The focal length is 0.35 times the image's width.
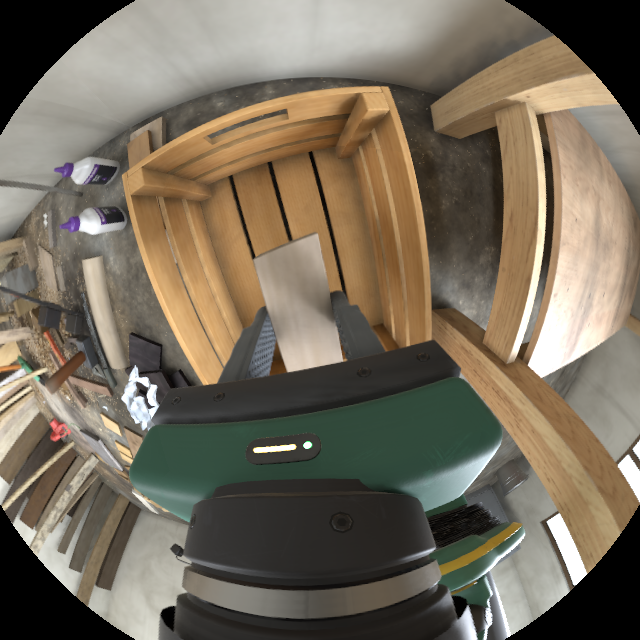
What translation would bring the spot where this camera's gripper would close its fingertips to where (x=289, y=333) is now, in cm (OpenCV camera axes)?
(-0.9, 1.8, -1.3)

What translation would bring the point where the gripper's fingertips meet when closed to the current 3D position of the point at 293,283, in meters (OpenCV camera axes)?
(-0.004, -0.019, -0.029)

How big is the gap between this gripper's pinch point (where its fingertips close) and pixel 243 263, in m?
0.26

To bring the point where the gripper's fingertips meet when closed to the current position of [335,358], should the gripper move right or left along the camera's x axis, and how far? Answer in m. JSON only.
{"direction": "right", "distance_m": 0.027}

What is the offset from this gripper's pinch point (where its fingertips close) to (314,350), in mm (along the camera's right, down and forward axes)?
(10, 32, -5)

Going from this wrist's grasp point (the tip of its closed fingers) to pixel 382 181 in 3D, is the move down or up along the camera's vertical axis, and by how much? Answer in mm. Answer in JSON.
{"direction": "up", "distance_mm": 168}

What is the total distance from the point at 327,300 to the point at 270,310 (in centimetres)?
4.3

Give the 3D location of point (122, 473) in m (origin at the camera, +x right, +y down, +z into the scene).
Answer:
(-1.346, 1.047, 0.817)

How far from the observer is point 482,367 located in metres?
0.30

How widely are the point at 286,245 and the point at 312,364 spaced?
99 millimetres

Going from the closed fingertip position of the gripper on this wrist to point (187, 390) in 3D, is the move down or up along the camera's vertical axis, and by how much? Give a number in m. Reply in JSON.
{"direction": "down", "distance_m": 0.035}

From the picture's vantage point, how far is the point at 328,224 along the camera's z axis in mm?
380

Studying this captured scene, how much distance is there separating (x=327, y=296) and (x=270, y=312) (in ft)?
0.14

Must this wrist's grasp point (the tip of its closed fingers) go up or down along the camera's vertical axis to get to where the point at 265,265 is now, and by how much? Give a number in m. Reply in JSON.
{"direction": "up", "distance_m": 0.031}

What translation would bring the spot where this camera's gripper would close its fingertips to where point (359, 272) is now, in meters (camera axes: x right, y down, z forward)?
(0.089, -0.083, 0.226)

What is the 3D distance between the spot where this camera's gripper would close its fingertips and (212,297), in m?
0.22

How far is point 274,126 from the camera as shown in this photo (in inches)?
7.11

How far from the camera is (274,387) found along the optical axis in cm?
7.0

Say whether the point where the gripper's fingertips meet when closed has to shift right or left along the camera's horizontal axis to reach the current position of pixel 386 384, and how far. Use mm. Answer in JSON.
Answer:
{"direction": "right", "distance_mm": 34}

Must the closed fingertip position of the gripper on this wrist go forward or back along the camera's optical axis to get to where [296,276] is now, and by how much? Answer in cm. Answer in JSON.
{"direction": "back", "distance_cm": 3.1}
